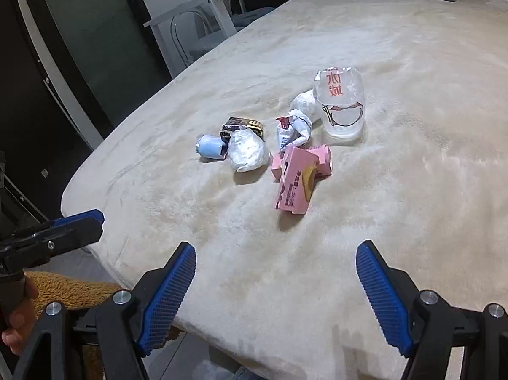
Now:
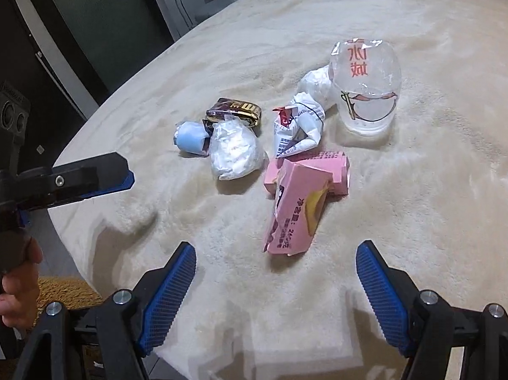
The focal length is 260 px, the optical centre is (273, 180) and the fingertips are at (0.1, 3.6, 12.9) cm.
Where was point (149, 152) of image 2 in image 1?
[172, 161]
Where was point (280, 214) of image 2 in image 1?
[285, 181]
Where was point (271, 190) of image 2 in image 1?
[277, 175]
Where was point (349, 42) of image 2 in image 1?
[327, 70]
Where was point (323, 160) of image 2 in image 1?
[312, 150]
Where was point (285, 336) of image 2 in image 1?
[294, 278]
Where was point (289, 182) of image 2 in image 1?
[290, 160]
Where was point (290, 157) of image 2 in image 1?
[289, 150]
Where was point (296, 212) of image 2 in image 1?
[296, 180]
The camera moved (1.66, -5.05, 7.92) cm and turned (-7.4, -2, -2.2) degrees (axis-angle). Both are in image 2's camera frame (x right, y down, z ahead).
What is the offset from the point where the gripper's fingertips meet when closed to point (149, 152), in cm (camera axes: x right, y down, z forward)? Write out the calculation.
Same point in image 1: (172, 161)
Lens distortion: too large to triangulate
Depth ~ 30.2 cm
Right of the camera ~ -15.9 cm
Down from the camera ~ -3.5 cm
From the fingertips = (right, down, depth) - fingertips = (-15.9, -3.5, 30.2) - (0.1, 3.6, 12.9) = (-16.0, -7.1, 17.3) cm
Is that point where the fingertips would close? no
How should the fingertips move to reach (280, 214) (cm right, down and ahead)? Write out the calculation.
Same point in image 1: (285, 181)
Lens distortion: small
Corrected for the turn = (285, 181) rotated by (7.4, 2, 2.2) degrees = (295, 148)
Parallax in y = 148 - 214 = -66 px
Pixels from centre = 148 - 180 = -32 px
Depth = (focal length * move down - pixels from centre * move ahead) / parallax = (260 * (-5.05) - (-32) * 7.92) / (-66) = (-1313 - (-253.44)) / (-66) = -1059.56 / (-66) = 16.1 cm
Right of the camera = (x - centre x) * depth / focal length = (280 - 273) * 16.1 / 260 = 0.4 cm
Down from the camera = (y - centre y) * depth / focal length = (214 - 180) * 16.1 / 260 = 2.1 cm
From the fingertips = (right, down, depth) - fingertips = (0.4, 2.1, 16.1) - (0.1, 3.6, 12.9) = (0.3, -1.5, 3.2) cm
Is that point where the fingertips would close? no
